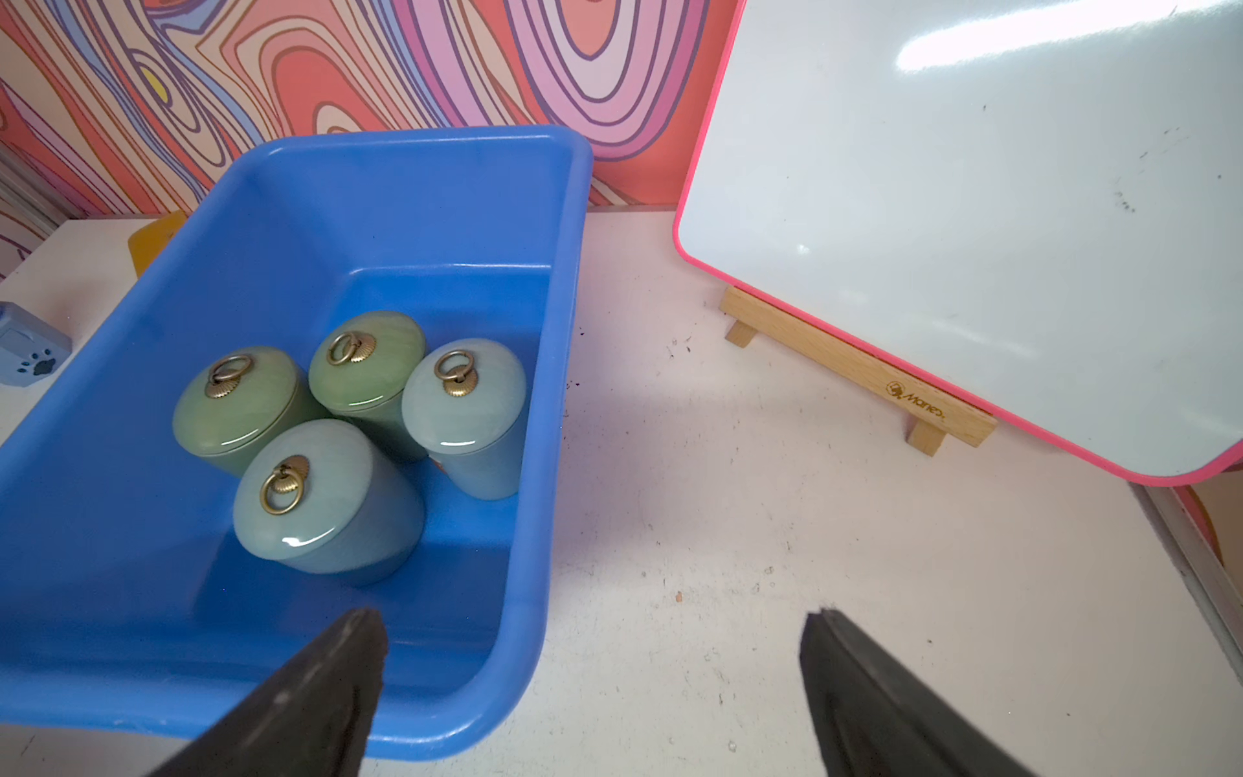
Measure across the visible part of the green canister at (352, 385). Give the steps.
Physical size ≈ 6.2 cm
Edges: (310, 385), (404, 385)
Apparent size = 404 − 310 = 94 px
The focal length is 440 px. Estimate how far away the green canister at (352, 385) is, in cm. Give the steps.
Distance from the camera = focal length × physical size ÷ apparent size = 440 × 6.2 ÷ 94 = 29.0 cm
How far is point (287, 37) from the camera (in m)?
0.43
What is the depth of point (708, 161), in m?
0.34
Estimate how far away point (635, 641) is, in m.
0.28
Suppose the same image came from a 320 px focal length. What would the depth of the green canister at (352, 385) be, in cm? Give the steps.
Distance from the camera = focal length × physical size ÷ apparent size = 320 × 6.2 ÷ 94 = 21.1 cm
